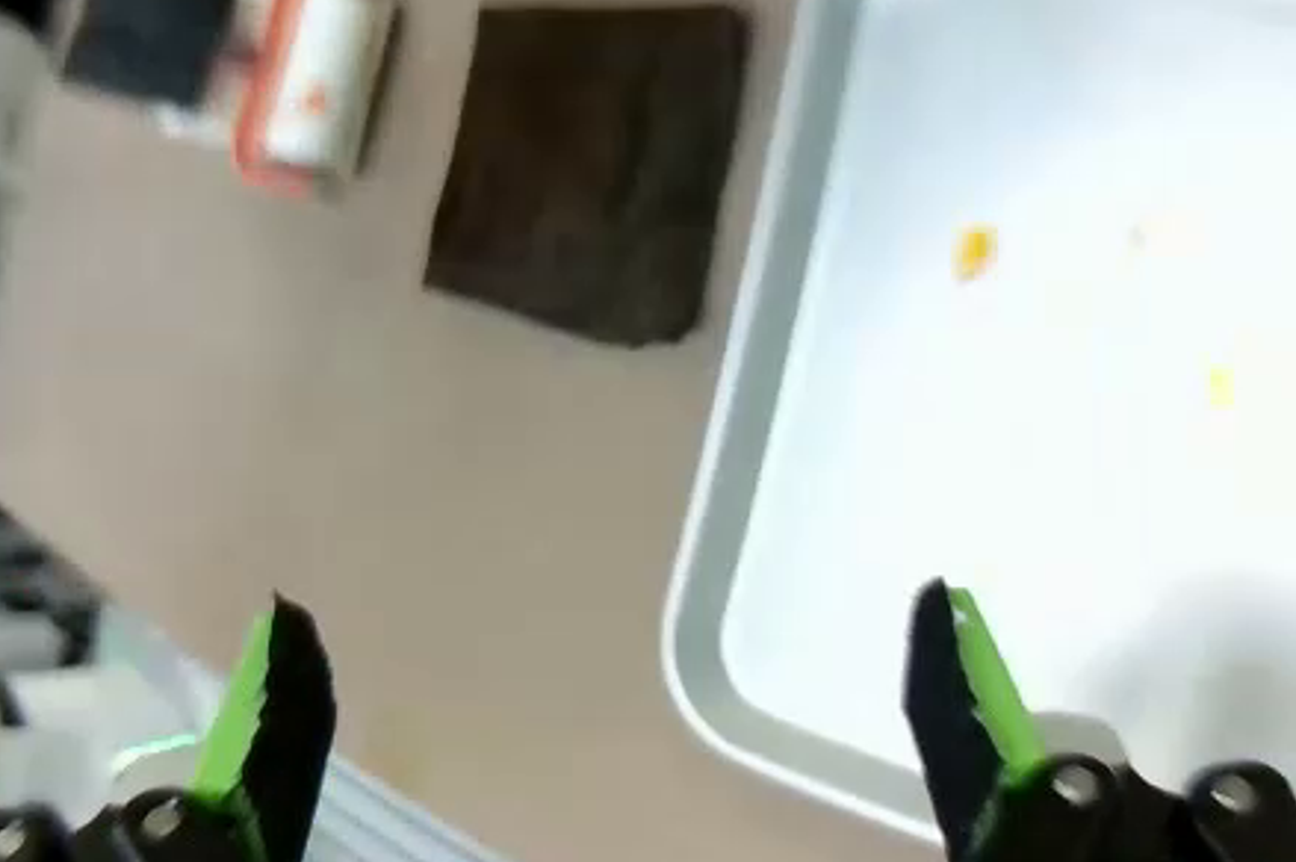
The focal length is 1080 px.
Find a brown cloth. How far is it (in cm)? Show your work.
Position in the image: (577, 219)
Edges: (556, 325), (618, 7)
Size in pixels = √((618 - 556)² + (325 - 7)²) = 324 px
Real size ≈ 15.9 cm
Depth = focal length × real size / size in pixels = 1080 × 15.9 / 324 = 53.0 cm
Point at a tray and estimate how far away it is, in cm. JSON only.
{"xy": [1120, 332], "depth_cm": 36.5}
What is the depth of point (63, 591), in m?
2.373
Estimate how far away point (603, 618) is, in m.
0.481
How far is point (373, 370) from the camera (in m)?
0.590
